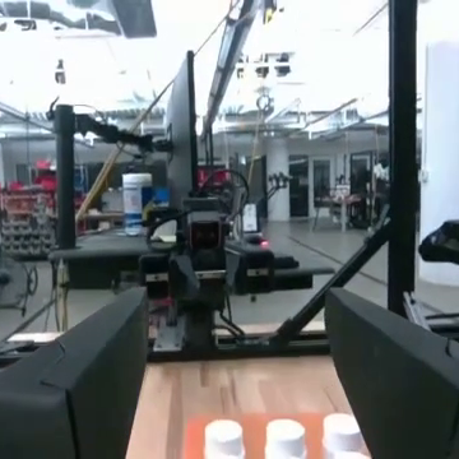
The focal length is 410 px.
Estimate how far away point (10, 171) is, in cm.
466.0
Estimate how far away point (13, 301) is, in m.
3.748
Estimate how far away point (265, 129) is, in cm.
478.1
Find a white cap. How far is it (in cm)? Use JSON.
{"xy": [225, 431], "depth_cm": 39.5}
